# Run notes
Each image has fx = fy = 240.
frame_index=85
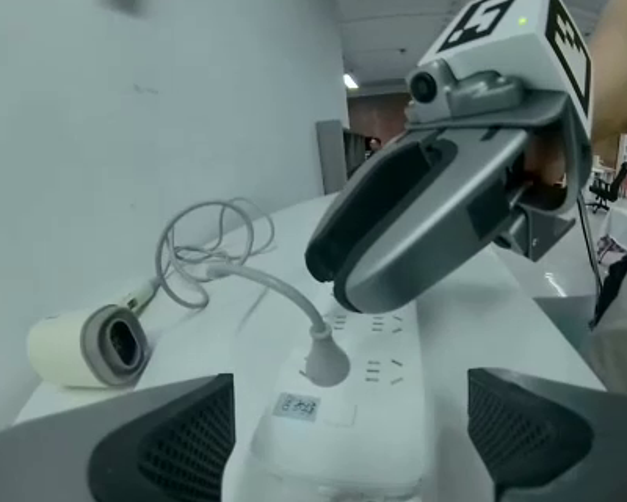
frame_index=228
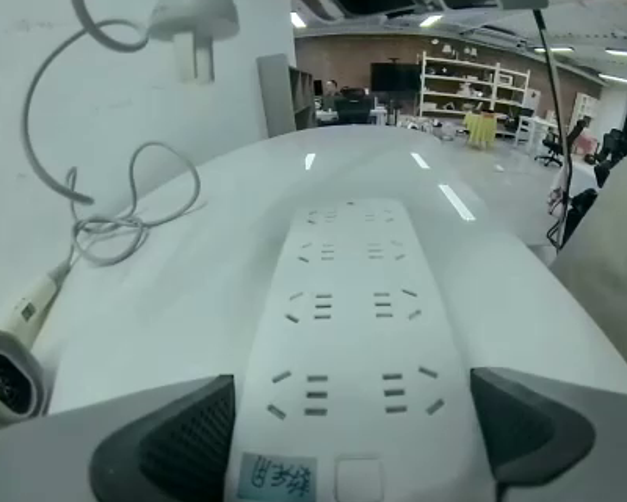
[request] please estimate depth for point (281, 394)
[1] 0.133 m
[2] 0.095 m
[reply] [2]
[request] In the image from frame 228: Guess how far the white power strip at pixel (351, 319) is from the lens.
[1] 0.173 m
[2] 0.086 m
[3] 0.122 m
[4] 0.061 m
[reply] [3]
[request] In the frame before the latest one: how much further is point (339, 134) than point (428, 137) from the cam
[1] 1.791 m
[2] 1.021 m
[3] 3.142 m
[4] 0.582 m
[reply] [2]
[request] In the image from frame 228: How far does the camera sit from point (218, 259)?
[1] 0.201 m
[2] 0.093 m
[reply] [1]
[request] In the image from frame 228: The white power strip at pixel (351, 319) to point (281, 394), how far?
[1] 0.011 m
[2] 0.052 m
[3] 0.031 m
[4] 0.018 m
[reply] [2]
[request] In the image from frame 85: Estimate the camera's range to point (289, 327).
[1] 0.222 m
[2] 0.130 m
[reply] [1]
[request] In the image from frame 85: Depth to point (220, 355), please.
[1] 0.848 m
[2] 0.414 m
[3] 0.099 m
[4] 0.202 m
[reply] [4]
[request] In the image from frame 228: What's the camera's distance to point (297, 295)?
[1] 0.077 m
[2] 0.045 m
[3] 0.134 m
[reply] [3]
